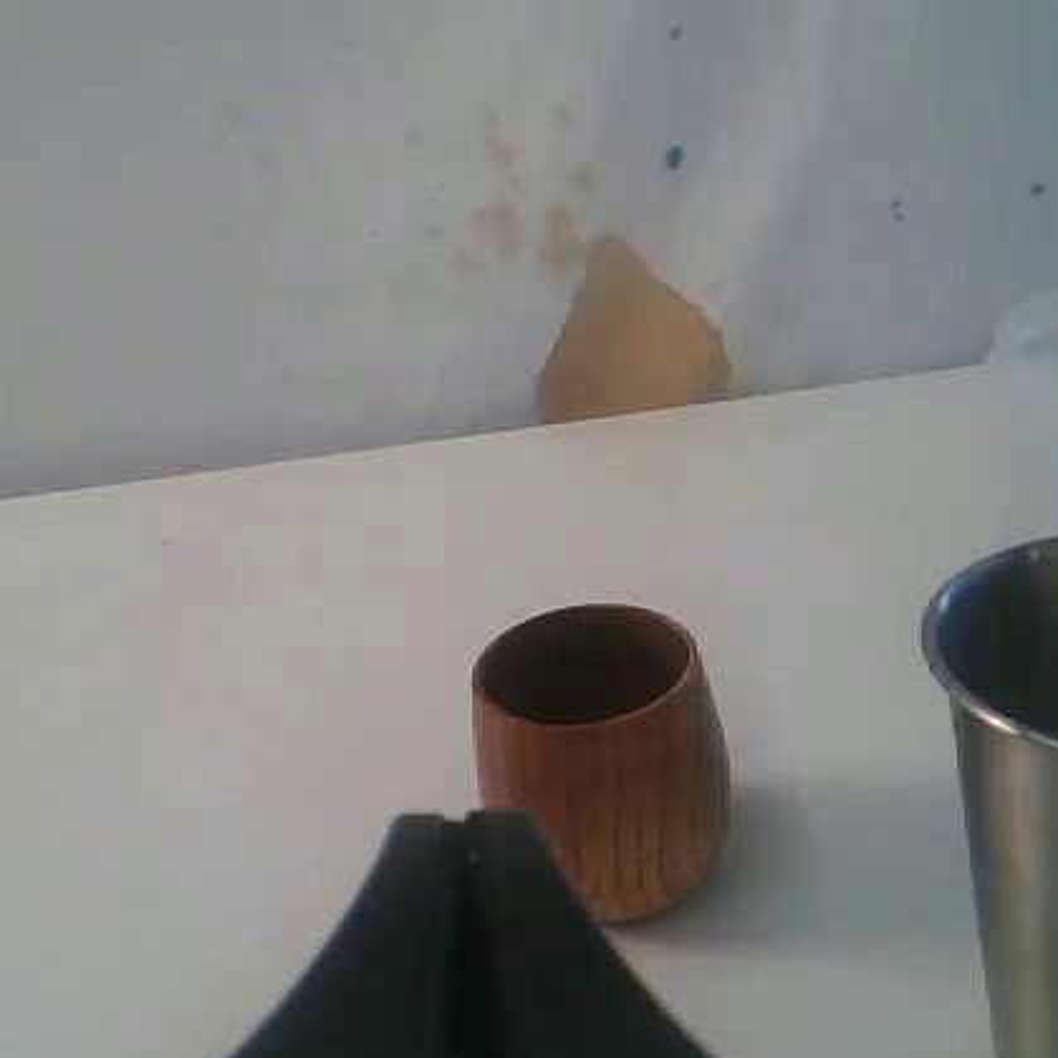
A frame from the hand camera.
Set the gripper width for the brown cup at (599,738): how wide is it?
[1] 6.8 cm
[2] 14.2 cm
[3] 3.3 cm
1
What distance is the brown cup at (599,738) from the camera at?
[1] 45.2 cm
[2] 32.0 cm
2
